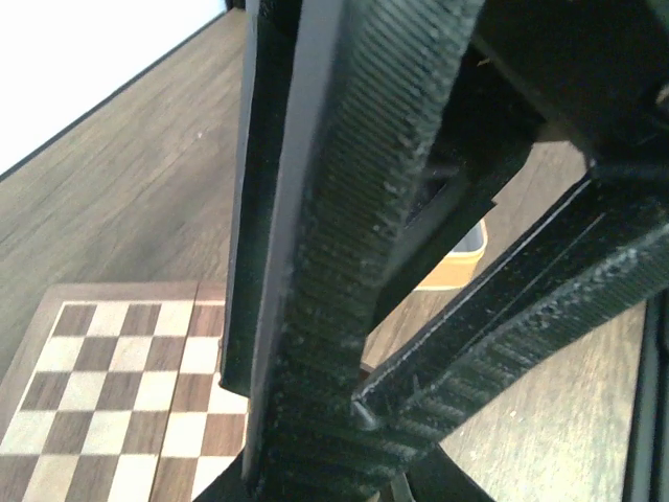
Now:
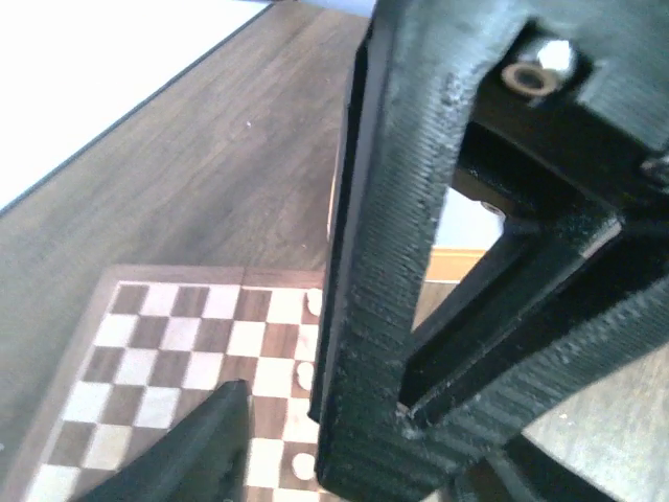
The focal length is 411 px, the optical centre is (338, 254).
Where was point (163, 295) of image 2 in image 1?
[112, 314]
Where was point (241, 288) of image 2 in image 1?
[195, 303]
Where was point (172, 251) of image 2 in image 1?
[122, 268]
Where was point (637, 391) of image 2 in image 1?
[579, 385]
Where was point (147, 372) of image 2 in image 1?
[95, 396]
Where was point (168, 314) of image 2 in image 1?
[118, 334]
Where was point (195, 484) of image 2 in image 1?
on the gripper
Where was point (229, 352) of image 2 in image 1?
[183, 370]
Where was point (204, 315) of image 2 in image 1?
[156, 333]
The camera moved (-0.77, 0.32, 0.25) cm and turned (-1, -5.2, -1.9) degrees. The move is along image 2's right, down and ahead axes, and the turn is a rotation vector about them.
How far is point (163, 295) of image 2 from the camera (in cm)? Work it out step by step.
In image 1: (112, 314)
Lens distortion: small
Without the rotation = (112, 314) rotated by (1, 5.2, 1.9) degrees = (157, 298)
Parallax in x = 157 - 163 = -6 px, too small to triangulate
Depth ~ 37.4 cm
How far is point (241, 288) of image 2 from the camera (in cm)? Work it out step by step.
In image 1: (195, 303)
Lens distortion: small
Without the rotation = (195, 303) rotated by (1, 5.2, 1.9) degrees = (234, 291)
Parallax in x = 234 - 241 = -7 px, too small to triangulate
Depth ~ 37.1 cm
